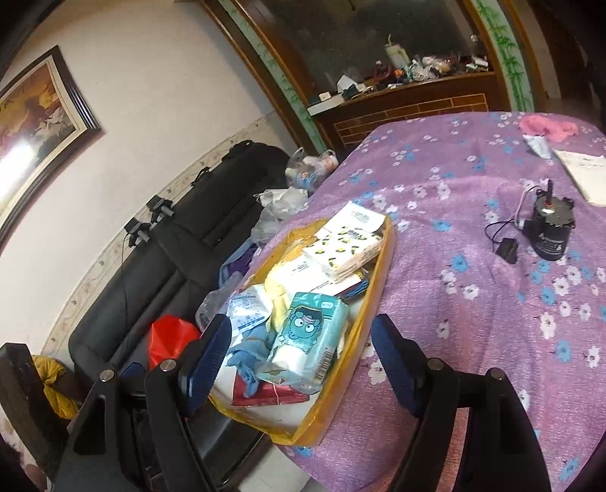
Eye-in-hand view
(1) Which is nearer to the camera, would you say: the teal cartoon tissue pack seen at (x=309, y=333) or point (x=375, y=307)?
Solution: That would be the teal cartoon tissue pack seen at (x=309, y=333).
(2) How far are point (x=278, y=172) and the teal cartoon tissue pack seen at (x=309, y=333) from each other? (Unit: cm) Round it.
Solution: Just about 139 cm.
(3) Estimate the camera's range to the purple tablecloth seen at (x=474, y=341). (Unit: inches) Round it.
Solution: Estimated at 6 in.
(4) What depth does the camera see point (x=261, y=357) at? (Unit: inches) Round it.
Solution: Point (x=261, y=357) sits about 8 in away.
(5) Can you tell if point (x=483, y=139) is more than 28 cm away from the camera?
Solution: yes
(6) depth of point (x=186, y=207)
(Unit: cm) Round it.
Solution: About 115 cm from the camera.
